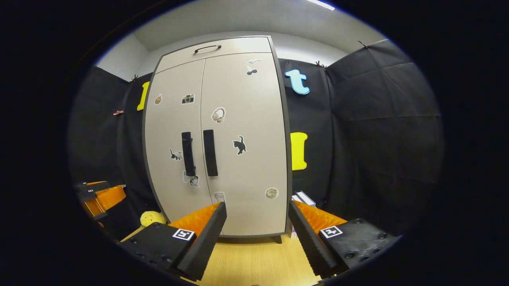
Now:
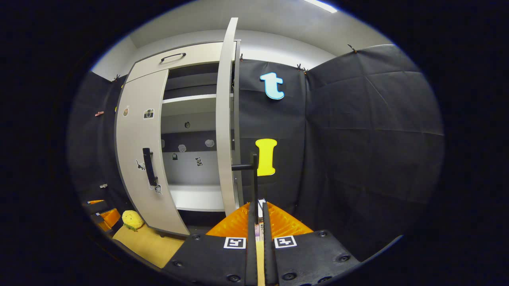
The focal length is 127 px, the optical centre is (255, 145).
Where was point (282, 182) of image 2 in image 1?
[313, 176]
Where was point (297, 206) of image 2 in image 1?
[326, 202]
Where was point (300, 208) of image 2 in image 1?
[330, 203]
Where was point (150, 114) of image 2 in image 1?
[190, 99]
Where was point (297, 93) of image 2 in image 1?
[321, 89]
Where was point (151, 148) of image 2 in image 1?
[191, 133]
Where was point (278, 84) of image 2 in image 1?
[302, 80]
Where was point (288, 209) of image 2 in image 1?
[318, 205]
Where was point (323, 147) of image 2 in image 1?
[352, 139]
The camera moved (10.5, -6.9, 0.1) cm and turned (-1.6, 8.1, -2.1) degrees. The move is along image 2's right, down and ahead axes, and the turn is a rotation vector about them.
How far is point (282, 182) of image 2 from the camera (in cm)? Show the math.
Match in image 1: (313, 176)
Lens distortion: too large to triangulate
Estimated depth: about 103.1 cm
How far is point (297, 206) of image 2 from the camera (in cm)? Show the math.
Match in image 1: (326, 202)
Lens distortion: too large to triangulate
Estimated depth: about 108.0 cm
